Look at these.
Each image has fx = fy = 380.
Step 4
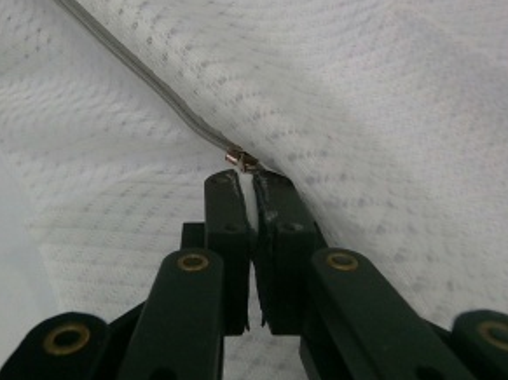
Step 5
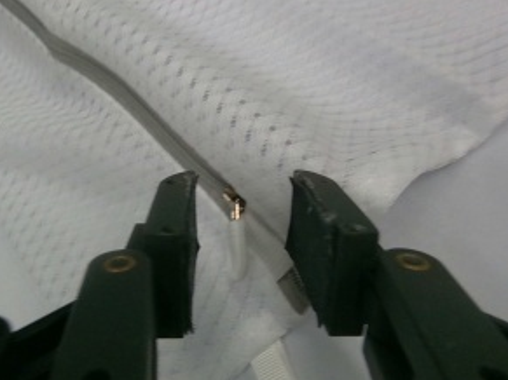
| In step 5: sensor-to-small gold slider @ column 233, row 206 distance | 12 centimeters. |
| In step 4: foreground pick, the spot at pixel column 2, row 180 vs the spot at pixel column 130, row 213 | The spot at pixel column 130, row 213. |
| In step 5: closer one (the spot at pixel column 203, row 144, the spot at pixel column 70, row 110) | The spot at pixel column 203, row 144. |
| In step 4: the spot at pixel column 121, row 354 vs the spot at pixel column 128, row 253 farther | The spot at pixel column 128, row 253. |
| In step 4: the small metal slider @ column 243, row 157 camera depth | 11 centimeters. |
